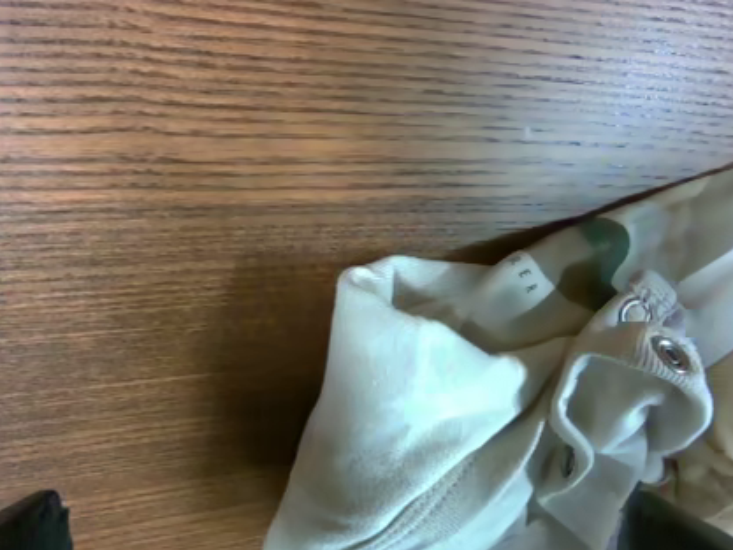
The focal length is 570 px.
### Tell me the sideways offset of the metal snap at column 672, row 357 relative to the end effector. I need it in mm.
right by 86

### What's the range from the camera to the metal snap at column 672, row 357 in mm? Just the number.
150

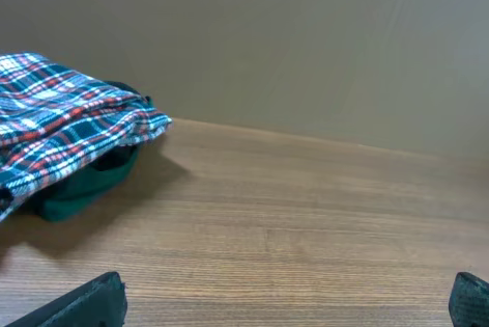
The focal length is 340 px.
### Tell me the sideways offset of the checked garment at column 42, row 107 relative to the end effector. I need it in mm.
left by 281

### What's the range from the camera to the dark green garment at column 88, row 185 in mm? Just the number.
344

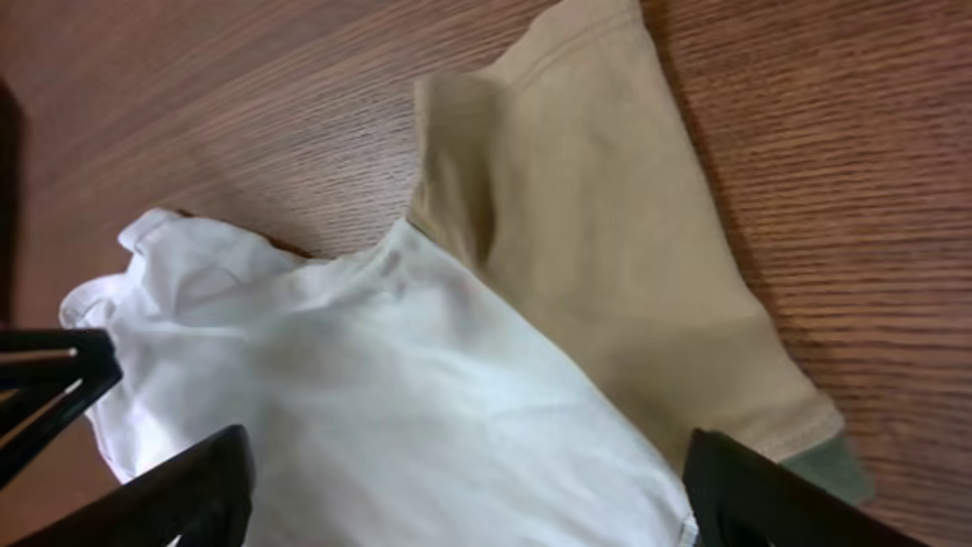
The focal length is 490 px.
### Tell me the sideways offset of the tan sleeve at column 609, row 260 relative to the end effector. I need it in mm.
right by 36

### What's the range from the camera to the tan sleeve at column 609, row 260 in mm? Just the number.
138

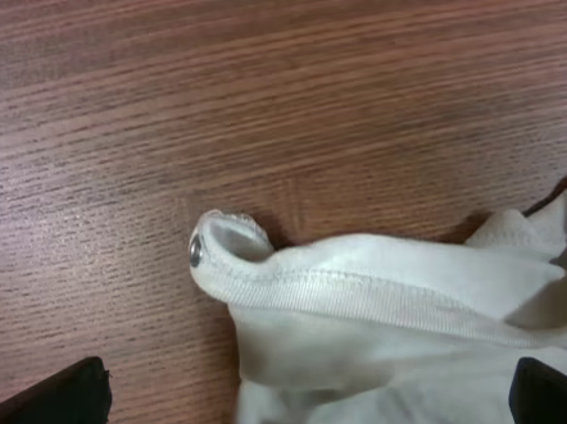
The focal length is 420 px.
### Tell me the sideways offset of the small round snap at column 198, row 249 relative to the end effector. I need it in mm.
left by 36

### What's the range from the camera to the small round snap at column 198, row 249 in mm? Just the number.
132

